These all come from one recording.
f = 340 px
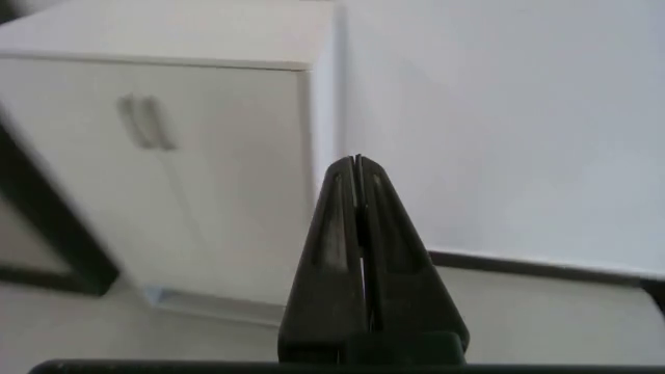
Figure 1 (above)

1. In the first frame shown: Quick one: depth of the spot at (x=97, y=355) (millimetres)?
about 886 millimetres
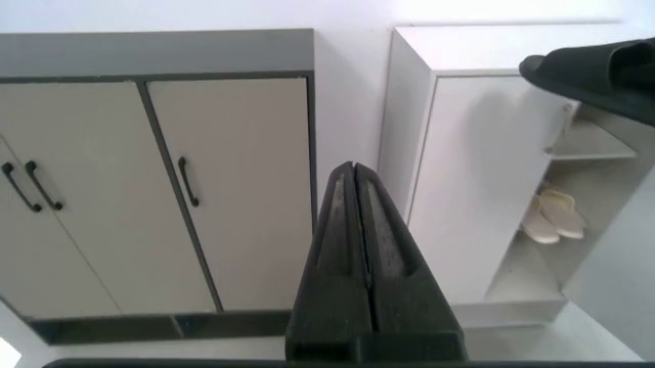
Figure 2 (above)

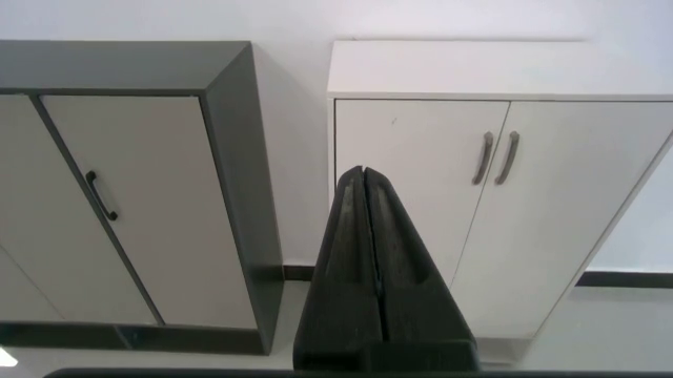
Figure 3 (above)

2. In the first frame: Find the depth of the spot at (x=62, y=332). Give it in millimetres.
about 956 millimetres
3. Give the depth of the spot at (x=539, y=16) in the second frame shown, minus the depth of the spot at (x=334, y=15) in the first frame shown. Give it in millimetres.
108 millimetres
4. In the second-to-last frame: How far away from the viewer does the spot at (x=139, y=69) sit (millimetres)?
about 506 millimetres
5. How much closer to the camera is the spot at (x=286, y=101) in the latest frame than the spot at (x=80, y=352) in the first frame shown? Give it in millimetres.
121 millimetres
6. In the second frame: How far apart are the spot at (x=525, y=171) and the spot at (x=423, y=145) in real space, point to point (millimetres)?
about 211 millimetres
